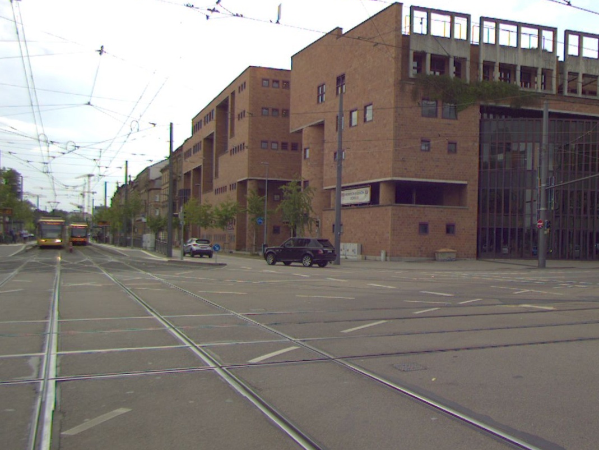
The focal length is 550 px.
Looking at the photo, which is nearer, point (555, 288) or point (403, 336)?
point (403, 336)

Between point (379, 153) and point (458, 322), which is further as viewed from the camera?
point (379, 153)

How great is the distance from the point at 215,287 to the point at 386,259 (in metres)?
26.1

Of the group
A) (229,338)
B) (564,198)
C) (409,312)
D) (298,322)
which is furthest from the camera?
(564,198)

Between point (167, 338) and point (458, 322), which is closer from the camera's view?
point (167, 338)

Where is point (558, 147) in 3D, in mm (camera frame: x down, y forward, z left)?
(-6371, 44107, -21816)

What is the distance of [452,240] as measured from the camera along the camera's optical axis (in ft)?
148

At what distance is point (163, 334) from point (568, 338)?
6374 millimetres

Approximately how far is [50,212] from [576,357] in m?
65.7

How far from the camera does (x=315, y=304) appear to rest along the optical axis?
12445 millimetres

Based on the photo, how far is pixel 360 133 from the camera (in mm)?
48550

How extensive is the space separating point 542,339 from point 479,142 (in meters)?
40.5

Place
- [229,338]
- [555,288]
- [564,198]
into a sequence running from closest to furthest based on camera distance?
[229,338] < [555,288] < [564,198]

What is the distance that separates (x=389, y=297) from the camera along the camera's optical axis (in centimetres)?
1405

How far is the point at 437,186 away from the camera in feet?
159

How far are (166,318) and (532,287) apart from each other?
11962 mm

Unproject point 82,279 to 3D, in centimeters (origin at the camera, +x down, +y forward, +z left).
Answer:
(171, 1917, 690)

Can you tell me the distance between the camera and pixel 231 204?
216ft

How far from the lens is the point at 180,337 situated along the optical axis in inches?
341

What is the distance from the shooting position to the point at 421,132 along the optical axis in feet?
147

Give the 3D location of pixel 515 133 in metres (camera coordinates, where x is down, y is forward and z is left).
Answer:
(-7.51, 44.84, -18.22)

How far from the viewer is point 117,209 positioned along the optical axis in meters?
69.4

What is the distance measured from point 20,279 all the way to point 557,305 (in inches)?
637
